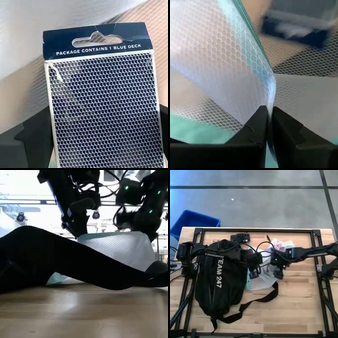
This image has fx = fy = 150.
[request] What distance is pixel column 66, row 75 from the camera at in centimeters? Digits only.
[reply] 9.5
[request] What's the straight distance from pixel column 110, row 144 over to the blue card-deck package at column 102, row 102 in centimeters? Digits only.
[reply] 2.7
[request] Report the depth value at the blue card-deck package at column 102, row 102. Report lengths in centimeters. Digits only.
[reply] 9.5
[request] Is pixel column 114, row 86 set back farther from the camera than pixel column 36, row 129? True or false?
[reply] true
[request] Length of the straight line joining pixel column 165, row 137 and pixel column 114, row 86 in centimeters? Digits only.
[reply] 4.2
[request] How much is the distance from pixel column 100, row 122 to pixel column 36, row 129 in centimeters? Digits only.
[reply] 4.0
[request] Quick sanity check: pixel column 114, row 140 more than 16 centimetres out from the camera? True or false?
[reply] false
